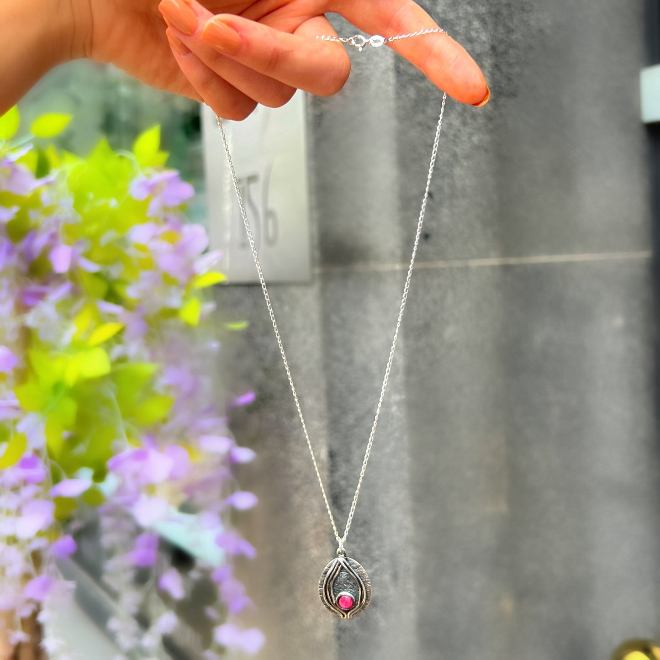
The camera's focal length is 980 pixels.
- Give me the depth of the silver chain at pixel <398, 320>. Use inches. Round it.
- 16 in
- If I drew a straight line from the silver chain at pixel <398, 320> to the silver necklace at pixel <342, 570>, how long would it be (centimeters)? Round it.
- 10 cm
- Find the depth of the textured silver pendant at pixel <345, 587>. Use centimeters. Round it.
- 38 cm
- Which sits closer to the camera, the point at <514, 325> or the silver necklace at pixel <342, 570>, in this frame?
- The silver necklace at pixel <342, 570>
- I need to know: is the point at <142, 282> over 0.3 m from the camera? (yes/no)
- Yes
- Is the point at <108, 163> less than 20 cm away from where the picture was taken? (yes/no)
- No
